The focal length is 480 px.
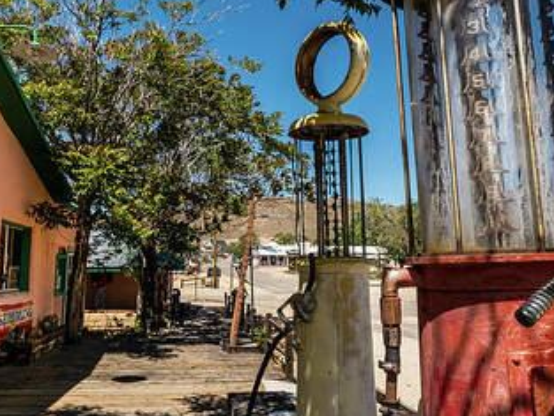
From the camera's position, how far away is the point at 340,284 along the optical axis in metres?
2.52

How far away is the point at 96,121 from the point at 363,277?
10942 millimetres

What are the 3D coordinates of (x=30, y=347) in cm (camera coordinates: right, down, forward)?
(-518, 296, 924)

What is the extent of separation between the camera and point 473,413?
4.31 ft

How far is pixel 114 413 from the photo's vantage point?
6.70m

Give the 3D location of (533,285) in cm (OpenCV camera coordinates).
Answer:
(61, 19, 133)

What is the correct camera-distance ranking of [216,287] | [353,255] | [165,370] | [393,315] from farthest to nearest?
[216,287] > [165,370] > [353,255] > [393,315]

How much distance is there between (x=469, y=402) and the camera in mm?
1323

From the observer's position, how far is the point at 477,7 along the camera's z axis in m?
1.68

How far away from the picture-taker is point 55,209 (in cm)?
1101

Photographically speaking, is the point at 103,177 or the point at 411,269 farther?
the point at 103,177

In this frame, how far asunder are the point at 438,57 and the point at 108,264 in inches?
690

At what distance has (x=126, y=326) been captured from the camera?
54.9 feet

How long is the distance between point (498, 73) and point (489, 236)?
1.66 ft

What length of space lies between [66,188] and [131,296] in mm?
12768

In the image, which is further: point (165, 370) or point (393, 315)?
point (165, 370)

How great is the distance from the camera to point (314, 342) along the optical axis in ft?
8.11

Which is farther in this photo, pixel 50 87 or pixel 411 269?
pixel 50 87

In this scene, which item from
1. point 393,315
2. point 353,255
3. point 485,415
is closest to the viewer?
point 485,415

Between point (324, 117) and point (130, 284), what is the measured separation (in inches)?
876

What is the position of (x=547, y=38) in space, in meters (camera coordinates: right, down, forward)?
(0.84, -0.55, 1.74)

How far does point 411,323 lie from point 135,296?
12922 mm

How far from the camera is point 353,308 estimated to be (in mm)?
2520
